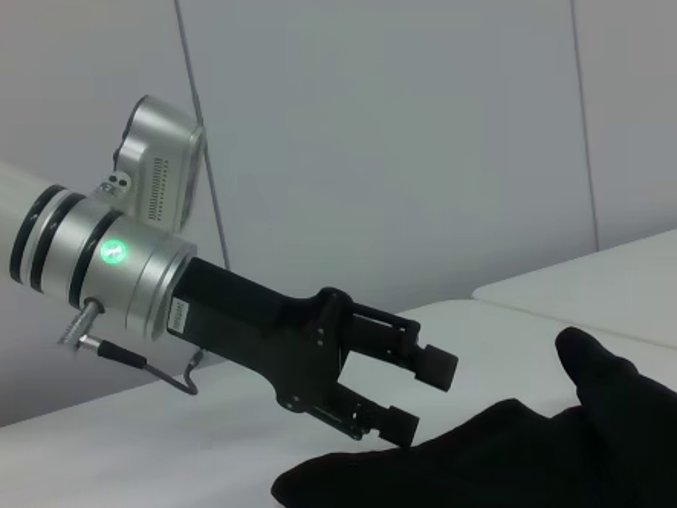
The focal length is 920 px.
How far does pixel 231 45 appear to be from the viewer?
823 millimetres

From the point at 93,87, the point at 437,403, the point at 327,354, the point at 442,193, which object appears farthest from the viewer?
the point at 442,193

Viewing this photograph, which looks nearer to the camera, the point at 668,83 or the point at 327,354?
the point at 327,354

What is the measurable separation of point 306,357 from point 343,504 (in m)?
0.077

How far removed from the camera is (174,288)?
18.82 inches

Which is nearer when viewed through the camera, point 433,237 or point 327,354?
point 327,354

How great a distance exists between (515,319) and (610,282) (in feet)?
0.384

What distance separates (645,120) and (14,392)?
69.9cm

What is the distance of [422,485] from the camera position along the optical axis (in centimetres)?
47.6

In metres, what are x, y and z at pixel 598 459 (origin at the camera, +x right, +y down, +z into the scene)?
(0.130, 0.103, 0.475)

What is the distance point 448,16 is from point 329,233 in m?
0.241

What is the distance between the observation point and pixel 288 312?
0.480 metres

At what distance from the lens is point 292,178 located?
86.6 centimetres

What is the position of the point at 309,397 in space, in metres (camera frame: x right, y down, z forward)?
(-0.015, 0.075, 0.487)

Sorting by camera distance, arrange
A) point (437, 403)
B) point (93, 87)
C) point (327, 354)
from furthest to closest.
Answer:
point (93, 87) → point (437, 403) → point (327, 354)

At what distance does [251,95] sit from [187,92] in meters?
0.060

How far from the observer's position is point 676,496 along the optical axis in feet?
1.430

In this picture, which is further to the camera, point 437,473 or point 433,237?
point 433,237

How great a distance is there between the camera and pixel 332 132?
87.4cm

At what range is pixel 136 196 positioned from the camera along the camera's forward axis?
52.0 centimetres

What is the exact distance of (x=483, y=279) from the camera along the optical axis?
0.966 meters

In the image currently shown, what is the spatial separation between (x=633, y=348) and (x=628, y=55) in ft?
1.439

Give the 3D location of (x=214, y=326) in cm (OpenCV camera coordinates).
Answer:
(-6.5, 3.8, 48.0)
